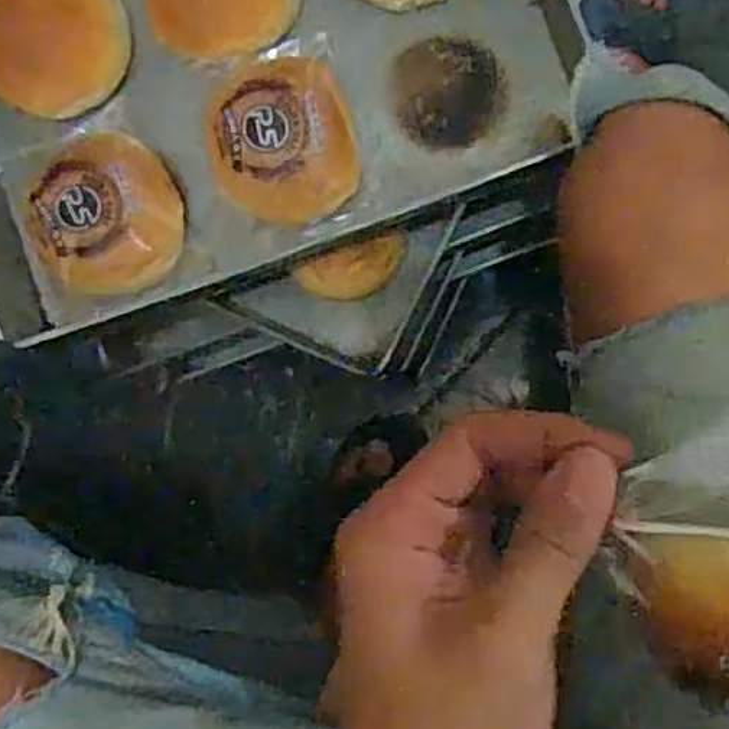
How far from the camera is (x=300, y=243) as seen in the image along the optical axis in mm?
580

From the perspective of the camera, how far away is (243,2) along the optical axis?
593 millimetres

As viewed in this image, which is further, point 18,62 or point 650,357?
point 18,62

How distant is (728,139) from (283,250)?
0.30 m

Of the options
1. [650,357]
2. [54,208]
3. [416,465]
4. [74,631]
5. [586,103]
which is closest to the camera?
[416,465]

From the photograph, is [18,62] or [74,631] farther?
[18,62]

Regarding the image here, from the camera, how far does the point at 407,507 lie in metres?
0.25

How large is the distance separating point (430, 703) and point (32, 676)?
27.6 centimetres

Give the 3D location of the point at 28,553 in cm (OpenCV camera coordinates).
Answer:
(-18.0, 10.3, 49.0)

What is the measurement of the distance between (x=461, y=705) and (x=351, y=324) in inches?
16.35

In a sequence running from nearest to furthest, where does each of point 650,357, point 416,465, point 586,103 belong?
point 416,465
point 650,357
point 586,103

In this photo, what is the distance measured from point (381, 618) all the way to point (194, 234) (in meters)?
0.40

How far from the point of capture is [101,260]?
57.4 centimetres

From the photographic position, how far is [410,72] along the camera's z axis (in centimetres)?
58.1

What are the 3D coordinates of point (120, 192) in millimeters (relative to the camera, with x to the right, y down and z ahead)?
(-153, -110, 564)

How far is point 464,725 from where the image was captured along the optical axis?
23.0 cm

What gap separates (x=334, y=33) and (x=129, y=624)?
39.5 cm

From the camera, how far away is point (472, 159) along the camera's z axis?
0.58 metres

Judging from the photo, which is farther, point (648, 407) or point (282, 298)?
point (282, 298)

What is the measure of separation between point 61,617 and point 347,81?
1.230ft

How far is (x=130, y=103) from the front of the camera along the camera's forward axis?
1.998 feet

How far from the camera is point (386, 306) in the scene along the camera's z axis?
62.2 centimetres

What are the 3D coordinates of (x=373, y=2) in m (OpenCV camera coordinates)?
(0.007, -0.245, 0.573)
